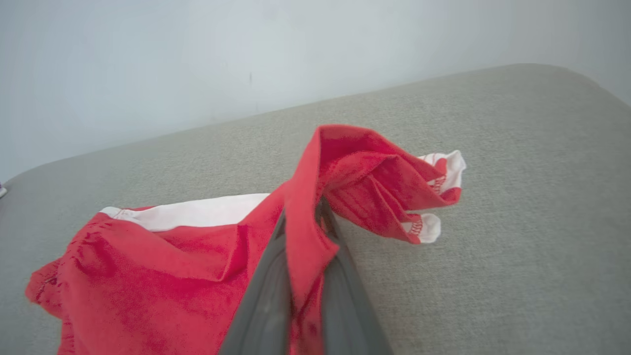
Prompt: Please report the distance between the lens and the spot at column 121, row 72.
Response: That's 452 mm.

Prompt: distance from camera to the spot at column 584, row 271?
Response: The spot at column 584, row 271 sits about 139 mm away.

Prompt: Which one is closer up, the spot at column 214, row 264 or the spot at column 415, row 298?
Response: The spot at column 415, row 298 is closer.

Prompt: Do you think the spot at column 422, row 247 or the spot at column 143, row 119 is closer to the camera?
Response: The spot at column 422, row 247 sits closer.

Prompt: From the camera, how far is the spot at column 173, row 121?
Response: It's about 529 mm away.

